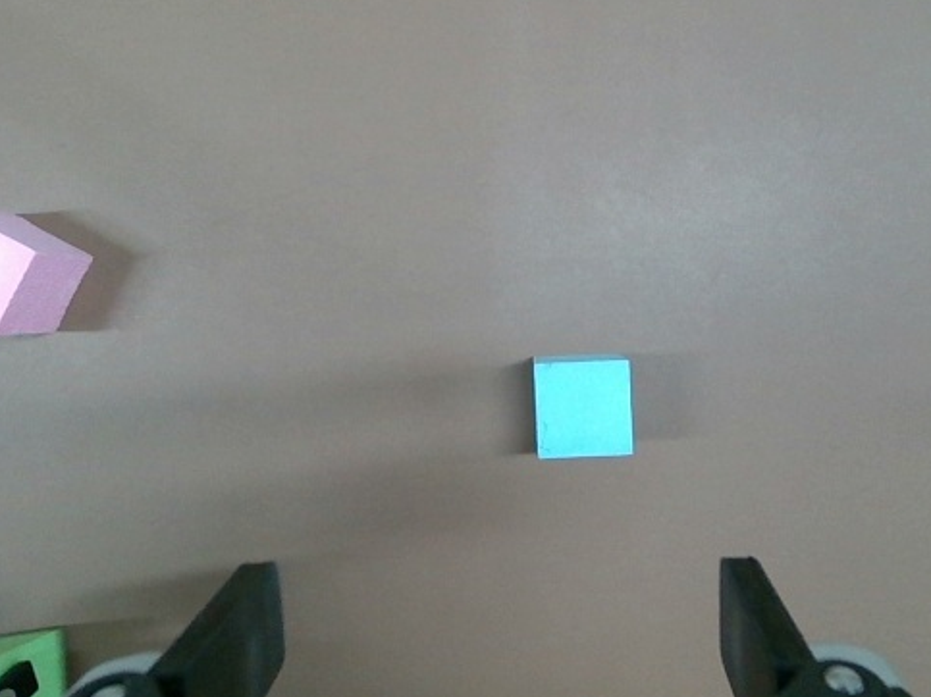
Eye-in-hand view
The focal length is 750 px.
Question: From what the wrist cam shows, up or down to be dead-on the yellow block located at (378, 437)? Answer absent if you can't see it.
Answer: absent

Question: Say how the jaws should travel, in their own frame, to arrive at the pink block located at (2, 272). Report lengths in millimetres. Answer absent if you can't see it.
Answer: Left by 324 mm; up by 41 mm; forward by 301 mm.

